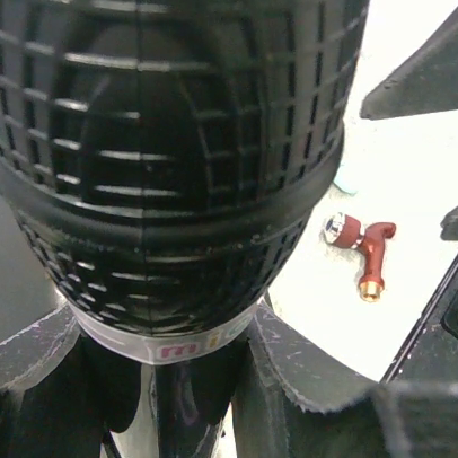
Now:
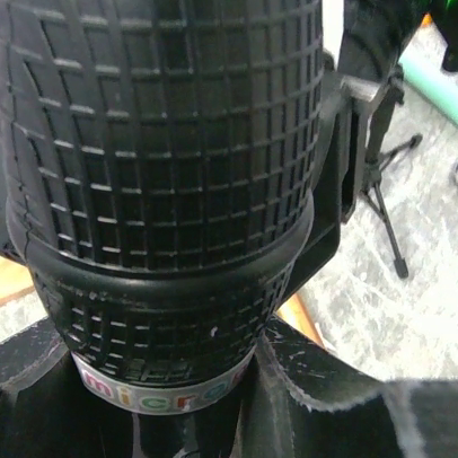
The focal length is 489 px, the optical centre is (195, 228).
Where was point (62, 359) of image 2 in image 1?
on the gripper
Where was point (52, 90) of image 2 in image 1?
moved
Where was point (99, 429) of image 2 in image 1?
on the gripper
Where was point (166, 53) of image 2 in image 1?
moved
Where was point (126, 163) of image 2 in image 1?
moved
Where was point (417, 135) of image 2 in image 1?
hidden
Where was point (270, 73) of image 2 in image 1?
moved
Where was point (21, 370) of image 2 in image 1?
on the gripper
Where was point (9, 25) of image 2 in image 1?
moved
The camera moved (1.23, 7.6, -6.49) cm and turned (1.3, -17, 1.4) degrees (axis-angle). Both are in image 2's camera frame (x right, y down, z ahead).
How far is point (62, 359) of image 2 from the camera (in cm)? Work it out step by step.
In image 1: it moves with the camera, so can't triangulate
Depth by eye ≈ 8.5 cm
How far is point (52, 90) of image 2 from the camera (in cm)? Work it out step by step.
In image 1: it moved, so can't triangulate
Depth by eye ≈ 5.5 cm
